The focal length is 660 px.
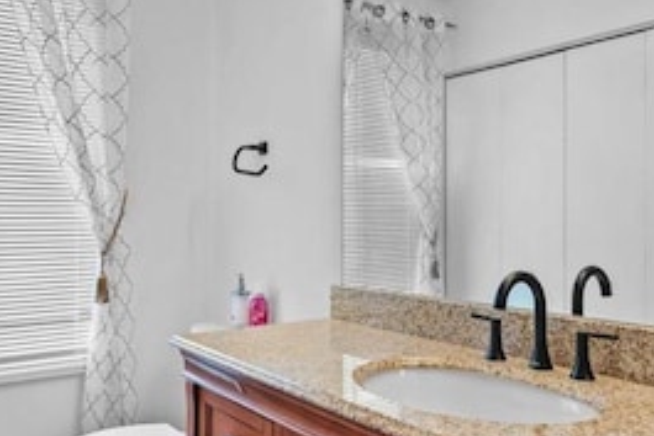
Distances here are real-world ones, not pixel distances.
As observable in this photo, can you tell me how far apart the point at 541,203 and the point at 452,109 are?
377mm

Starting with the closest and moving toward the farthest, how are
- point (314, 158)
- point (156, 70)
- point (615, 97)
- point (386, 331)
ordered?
1. point (615, 97)
2. point (386, 331)
3. point (314, 158)
4. point (156, 70)

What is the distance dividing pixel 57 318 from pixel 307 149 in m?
1.24

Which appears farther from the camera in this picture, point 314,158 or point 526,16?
point 314,158

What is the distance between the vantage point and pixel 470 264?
1.77m

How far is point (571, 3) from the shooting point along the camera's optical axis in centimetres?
154

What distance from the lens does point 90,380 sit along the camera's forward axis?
2.63 metres

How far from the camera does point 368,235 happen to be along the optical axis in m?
2.10

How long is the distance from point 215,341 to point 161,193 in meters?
1.28

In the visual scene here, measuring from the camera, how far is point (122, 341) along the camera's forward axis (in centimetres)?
273

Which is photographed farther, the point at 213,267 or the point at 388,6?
the point at 213,267

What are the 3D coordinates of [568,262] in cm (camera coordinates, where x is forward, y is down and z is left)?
(153, 10, -55)

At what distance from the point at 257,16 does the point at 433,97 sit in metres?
1.09

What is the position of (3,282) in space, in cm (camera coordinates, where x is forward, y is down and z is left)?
(252, 25, 126)

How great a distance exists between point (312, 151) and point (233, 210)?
0.60m

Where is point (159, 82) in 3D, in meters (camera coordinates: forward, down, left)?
(2.87, -0.60, 0.74)

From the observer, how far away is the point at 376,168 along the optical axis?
207 cm

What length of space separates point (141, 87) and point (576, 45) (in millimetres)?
1894

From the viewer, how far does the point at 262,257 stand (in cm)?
260

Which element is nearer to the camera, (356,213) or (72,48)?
(356,213)

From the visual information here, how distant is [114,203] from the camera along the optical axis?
2678 mm

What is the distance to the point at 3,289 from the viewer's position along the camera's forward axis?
8.26 feet

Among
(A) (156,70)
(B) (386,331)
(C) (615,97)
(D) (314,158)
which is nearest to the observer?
(C) (615,97)
